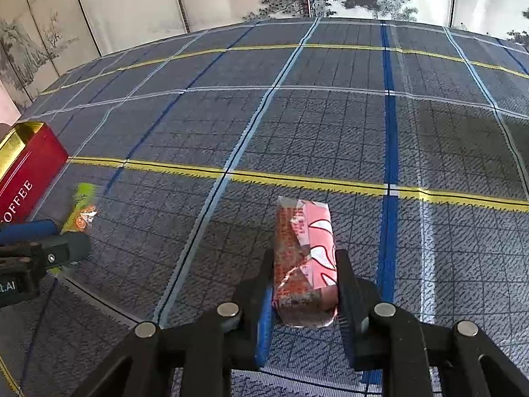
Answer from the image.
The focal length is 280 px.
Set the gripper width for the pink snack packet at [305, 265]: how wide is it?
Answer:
2.3cm.
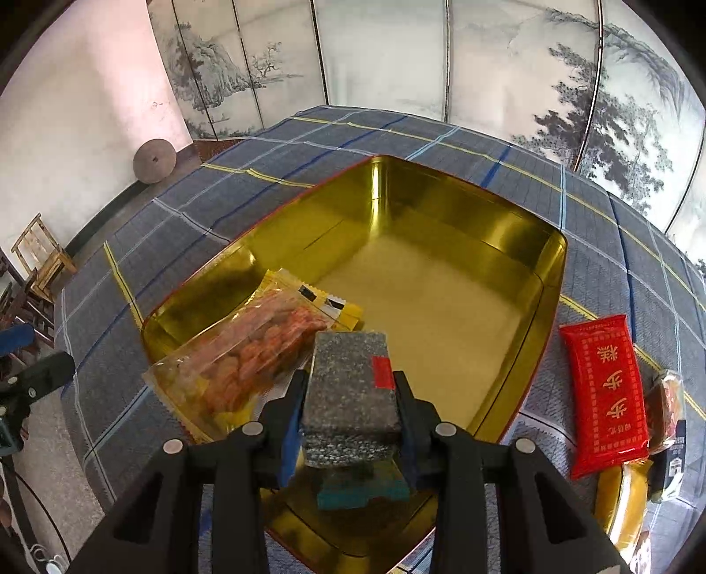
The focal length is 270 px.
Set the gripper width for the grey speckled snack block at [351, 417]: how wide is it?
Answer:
3.5cm.
